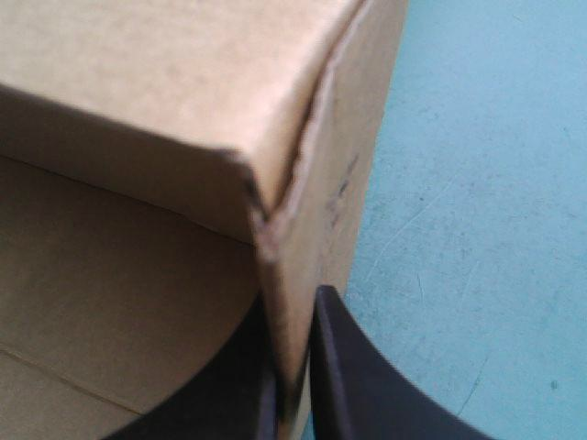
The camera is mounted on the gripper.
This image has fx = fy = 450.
> Where along the depth axis is the surface at x=383, y=242, counting from the camera (millimetres)? Tell me briefly.
Approximately 263 mm.
> Depth difference? the surface at x=564, y=19 vs. the surface at x=515, y=222. In millimetres, please. Tell me briefly.
101 mm behind.
> does the camera sit more than 400 mm from the surface at x=154, y=348
No.
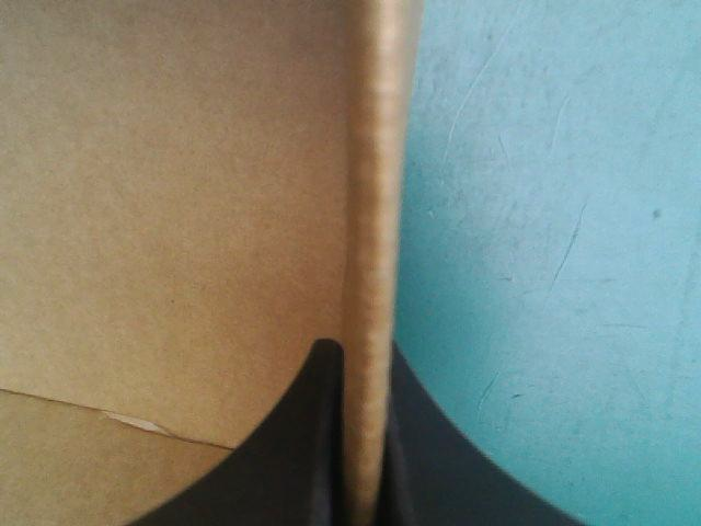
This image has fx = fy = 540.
> Where along the depth axis is the surface at x=570, y=213, counting from the camera (millimetres)? Tell me briefly.
Approximately 263 mm.
> does the camera sit more than 400 mm from the surface at x=484, y=420
No.
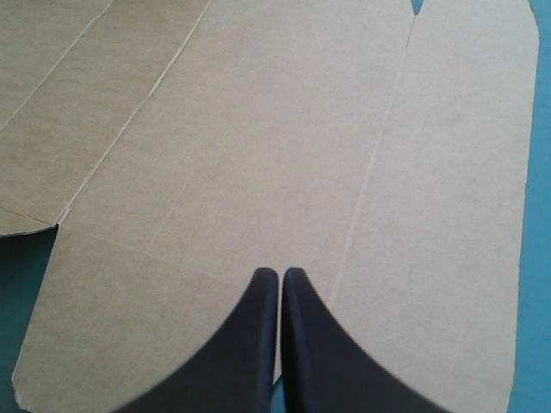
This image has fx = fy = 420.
> Where along the depth axis is the surface at x=218, y=45, counting from the camera (millimetres)? Tell me briefly.
Approximately 367 mm.
> does the camera sit more than 100 mm from the surface at x=376, y=274
Yes.
